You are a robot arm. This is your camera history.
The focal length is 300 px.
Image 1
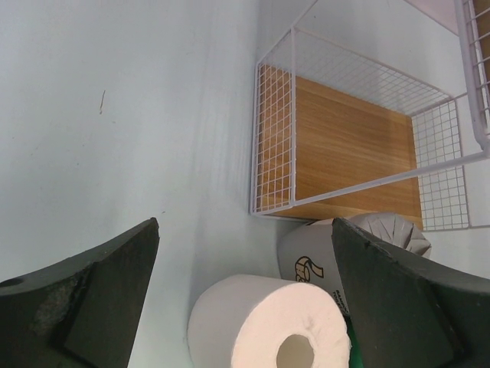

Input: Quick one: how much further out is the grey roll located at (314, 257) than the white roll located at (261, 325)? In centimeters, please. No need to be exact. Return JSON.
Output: {"estimate_cm": 7}
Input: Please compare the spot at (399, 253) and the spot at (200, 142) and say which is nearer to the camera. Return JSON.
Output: {"estimate": "spot at (399, 253)"}
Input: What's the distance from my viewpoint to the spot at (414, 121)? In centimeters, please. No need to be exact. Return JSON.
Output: {"estimate_cm": 52}
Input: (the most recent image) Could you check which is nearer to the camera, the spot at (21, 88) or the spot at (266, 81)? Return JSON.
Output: {"estimate": "spot at (21, 88)"}
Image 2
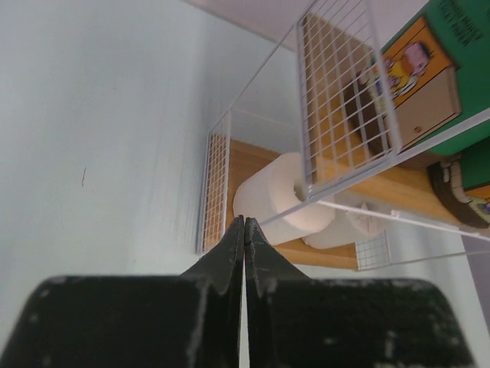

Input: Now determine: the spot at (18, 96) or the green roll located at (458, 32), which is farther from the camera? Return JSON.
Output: {"estimate": "spot at (18, 96)"}
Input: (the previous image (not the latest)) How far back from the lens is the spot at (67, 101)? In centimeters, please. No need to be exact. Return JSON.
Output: {"estimate_cm": 28}
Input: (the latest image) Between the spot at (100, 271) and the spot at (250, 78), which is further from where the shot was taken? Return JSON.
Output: {"estimate": "spot at (250, 78)"}
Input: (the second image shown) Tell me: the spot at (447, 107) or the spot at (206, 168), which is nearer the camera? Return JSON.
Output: {"estimate": "spot at (447, 107)"}
